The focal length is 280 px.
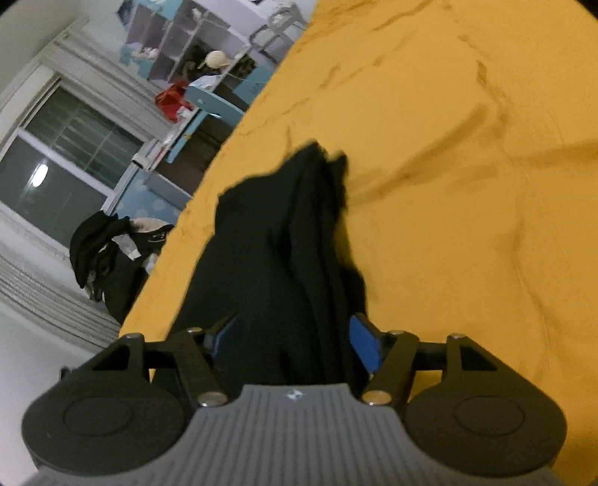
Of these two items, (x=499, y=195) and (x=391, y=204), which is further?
(x=391, y=204)

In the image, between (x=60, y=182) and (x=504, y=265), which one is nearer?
(x=504, y=265)

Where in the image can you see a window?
[64, 161]

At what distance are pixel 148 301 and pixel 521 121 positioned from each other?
0.72m

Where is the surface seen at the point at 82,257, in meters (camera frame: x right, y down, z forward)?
(-1.645, 0.026, 1.681)

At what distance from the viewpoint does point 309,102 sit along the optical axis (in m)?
0.56

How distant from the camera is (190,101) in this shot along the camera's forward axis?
1178 mm

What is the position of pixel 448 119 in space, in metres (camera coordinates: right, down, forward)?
(0.151, -0.135, 0.234)

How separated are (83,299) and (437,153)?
2.65 m

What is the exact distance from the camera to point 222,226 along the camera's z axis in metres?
0.42

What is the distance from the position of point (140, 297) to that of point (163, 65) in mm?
2533

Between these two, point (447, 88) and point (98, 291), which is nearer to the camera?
point (447, 88)

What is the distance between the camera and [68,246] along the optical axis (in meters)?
1.99

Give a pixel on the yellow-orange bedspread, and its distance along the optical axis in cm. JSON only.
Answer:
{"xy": [467, 168], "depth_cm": 19.8}

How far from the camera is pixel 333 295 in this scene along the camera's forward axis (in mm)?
210

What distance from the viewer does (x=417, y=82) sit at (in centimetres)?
30.5

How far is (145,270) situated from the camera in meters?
1.88

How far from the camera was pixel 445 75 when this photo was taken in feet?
0.88

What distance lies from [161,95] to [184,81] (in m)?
0.28
